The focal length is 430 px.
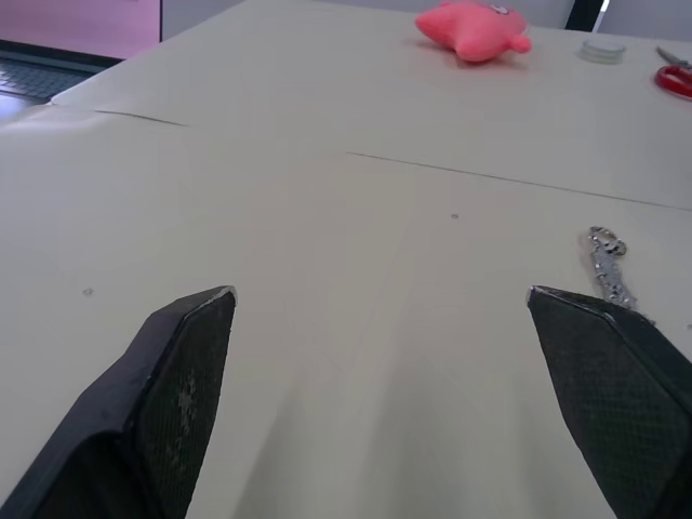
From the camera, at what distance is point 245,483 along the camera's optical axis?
0.398 feet

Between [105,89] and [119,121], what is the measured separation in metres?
0.074

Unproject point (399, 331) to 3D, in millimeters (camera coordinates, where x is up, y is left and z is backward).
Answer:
(-28, -21, -164)

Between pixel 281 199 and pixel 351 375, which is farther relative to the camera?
pixel 281 199

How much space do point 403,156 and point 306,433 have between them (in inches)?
7.49

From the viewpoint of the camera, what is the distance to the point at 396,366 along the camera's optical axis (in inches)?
6.00

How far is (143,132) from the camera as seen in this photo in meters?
0.292

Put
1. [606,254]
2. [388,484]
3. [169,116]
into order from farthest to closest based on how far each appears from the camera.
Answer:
1. [169,116]
2. [606,254]
3. [388,484]

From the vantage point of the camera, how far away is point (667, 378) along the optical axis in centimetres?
6.0

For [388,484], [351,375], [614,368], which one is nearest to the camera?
[614,368]

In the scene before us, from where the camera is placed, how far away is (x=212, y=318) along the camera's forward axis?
0.085 metres

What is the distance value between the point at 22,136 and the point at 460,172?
0.291 m

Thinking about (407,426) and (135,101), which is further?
(135,101)

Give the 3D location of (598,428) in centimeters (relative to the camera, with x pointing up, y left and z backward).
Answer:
(-2.9, -4.4, -7.3)

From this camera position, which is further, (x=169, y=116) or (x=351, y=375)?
(x=169, y=116)

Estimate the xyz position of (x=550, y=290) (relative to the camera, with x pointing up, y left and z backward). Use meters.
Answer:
(-0.007, -0.048, -0.098)

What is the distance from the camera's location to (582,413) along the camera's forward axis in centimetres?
7.8

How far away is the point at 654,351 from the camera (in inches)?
2.55

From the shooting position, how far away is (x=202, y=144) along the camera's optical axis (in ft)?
0.918

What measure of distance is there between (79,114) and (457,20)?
34.5 centimetres

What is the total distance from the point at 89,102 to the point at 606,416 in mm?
389

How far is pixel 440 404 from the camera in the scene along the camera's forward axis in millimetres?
140

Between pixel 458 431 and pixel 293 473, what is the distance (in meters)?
0.052
